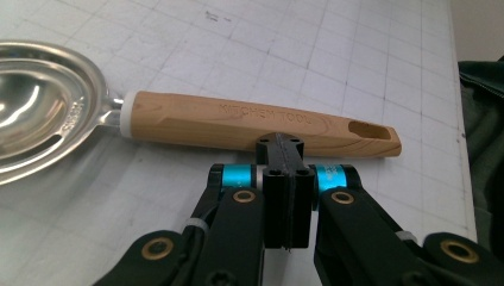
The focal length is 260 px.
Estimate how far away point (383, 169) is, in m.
0.128
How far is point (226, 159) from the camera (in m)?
0.108
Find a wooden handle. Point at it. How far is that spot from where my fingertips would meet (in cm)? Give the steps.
Where the fingertips would meet: at (274, 159), depth ≈ 11.4 cm
Wooden handle: at (182, 119), depth ≈ 9.9 cm
Ahead = object depth − fingertip depth = 9.9 − 11.4 = -1.5 cm
Right of the fingertips ≈ -3.6 cm
Down from the fingertips ≈ -1.6 cm
Straight-line distance = √(ahead² + right² + down²) = √((-1.5)² + (-3.6)² + (-1.6)²) = 4.2 cm
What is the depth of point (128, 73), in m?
0.126
